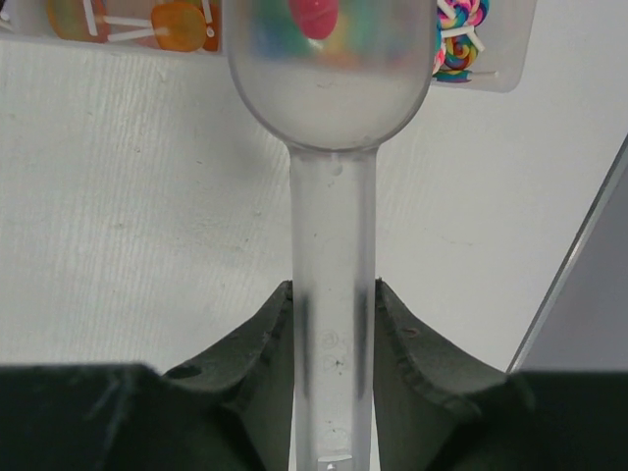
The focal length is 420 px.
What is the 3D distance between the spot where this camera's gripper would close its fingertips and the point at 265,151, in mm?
123

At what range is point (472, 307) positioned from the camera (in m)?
0.327

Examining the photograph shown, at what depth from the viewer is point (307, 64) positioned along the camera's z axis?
0.357ft

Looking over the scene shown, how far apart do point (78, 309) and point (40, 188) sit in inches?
2.83

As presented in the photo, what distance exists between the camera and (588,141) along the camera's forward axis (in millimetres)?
301

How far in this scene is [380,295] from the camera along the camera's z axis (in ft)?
0.404

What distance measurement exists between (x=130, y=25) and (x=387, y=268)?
0.668 feet

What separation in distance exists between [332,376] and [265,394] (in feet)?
0.188

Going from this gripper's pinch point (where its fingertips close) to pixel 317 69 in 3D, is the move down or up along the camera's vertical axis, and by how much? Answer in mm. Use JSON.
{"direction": "up", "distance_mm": 62}

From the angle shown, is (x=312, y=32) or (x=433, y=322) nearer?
(x=312, y=32)

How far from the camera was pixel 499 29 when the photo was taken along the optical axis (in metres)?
0.216

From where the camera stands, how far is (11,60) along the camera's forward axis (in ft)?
0.665

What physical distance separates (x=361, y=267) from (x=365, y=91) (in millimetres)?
49

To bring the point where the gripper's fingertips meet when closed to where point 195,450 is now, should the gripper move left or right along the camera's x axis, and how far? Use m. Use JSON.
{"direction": "left", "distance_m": 0.021}

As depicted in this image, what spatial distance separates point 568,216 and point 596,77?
0.338 ft

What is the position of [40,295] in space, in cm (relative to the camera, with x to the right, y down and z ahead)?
(-15.1, 3.4, 24.2)

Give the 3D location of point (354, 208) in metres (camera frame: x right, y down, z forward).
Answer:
(0.012, -0.008, 0.122)

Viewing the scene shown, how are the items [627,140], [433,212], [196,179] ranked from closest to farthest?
[196,179]
[433,212]
[627,140]

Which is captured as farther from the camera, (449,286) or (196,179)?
(449,286)

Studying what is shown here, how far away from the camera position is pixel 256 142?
24.3 centimetres

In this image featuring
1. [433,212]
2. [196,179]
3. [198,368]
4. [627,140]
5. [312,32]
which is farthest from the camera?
[627,140]

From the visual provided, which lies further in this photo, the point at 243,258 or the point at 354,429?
the point at 243,258

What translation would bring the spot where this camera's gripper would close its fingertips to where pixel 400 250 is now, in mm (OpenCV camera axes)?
(53, -9, 143)

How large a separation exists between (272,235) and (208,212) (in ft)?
0.134

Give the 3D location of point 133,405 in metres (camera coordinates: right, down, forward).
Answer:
(-0.014, 0.014, 0.035)

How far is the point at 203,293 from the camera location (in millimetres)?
267

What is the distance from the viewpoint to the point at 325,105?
0.112 m
